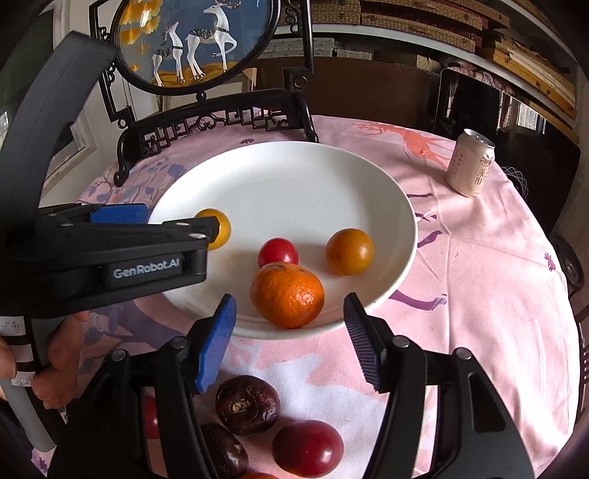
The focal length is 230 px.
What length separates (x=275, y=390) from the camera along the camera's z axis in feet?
0.380

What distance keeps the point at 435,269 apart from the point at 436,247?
1.13 inches

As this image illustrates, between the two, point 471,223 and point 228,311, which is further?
point 471,223

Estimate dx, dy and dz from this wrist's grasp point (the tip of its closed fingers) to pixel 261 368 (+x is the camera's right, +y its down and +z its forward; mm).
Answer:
(-22, 50, 6)

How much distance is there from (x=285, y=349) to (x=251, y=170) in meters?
0.217

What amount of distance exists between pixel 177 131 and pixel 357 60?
82.7 cm

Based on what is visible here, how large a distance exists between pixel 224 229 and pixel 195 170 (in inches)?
4.64

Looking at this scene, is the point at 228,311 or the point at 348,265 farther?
the point at 348,265

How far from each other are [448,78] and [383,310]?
97.1 cm

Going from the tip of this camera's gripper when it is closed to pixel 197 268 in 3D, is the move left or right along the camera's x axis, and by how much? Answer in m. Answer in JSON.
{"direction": "left", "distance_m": 0.040}

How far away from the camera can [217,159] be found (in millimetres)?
266

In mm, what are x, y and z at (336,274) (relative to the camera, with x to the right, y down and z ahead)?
(35, 27, 176)

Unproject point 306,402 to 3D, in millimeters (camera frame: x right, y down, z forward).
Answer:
(10, 104, 118)

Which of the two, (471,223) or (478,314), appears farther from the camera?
(471,223)

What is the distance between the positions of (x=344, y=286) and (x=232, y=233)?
117 mm

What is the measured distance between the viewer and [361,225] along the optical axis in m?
0.216

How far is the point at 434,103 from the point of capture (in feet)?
2.227

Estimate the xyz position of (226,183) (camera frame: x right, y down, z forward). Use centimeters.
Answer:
(-7.9, -7.0, 26.5)

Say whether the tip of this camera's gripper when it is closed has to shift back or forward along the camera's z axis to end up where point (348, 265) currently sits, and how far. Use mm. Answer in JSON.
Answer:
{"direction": "forward", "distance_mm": 29}

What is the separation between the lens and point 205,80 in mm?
300

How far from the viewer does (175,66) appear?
0.866 ft

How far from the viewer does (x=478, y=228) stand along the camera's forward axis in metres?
0.201

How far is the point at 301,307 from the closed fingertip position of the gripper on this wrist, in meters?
0.011

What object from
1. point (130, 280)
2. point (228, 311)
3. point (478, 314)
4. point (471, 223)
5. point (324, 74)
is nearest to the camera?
point (130, 280)

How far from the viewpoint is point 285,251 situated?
0.160m

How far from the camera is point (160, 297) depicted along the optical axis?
0.568ft

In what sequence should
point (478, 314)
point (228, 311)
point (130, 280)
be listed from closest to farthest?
point (130, 280) → point (228, 311) → point (478, 314)
